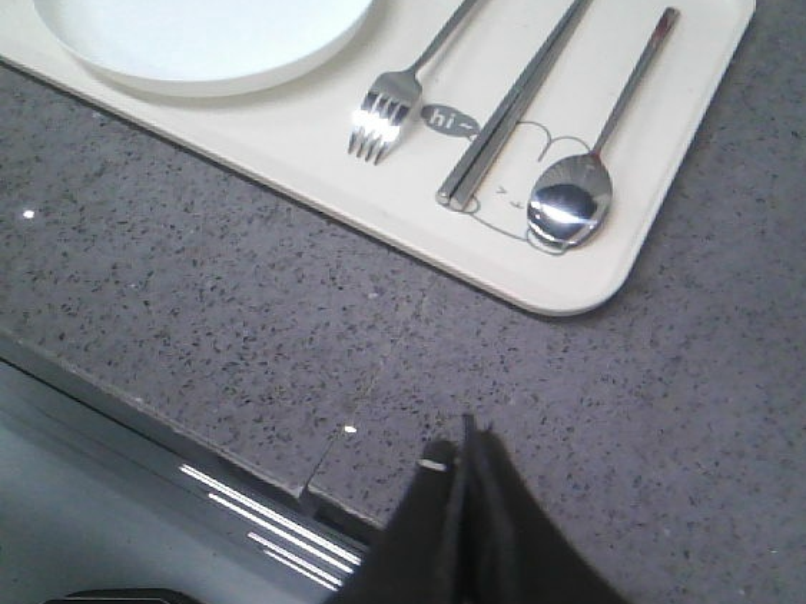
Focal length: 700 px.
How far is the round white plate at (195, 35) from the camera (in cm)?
35.1
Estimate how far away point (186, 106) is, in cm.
35.0
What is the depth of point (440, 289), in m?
0.312
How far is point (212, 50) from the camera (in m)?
0.367
